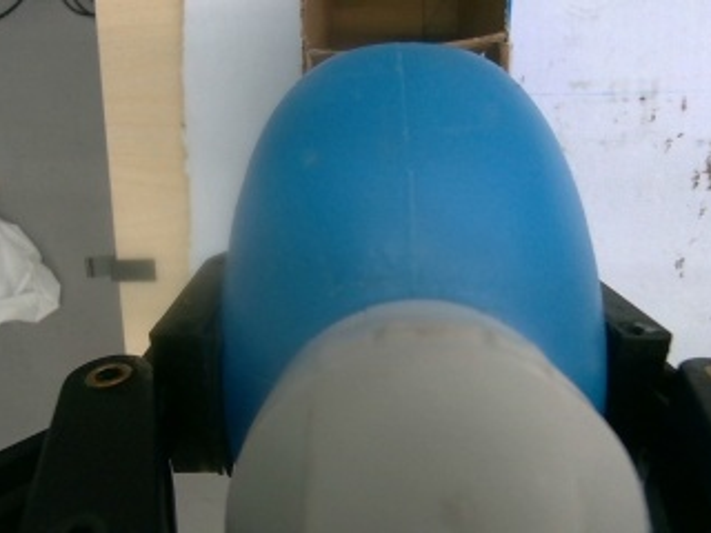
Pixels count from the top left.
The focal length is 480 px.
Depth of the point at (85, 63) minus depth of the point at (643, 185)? 64.9 centimeters
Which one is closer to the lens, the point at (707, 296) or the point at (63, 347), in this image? The point at (707, 296)
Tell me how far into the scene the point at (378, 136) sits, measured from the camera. 7.6 centimeters
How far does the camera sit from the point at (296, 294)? 7.3 centimeters
